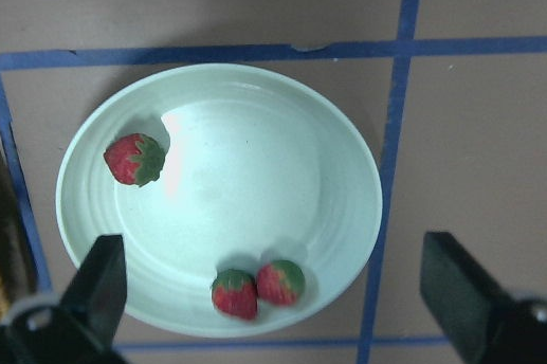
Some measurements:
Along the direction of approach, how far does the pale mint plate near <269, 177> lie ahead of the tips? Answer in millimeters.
151 mm
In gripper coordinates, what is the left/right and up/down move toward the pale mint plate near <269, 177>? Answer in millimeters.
6 mm right, then 28 mm down
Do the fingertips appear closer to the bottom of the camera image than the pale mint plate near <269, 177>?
yes
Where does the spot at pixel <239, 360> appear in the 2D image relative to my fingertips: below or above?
below
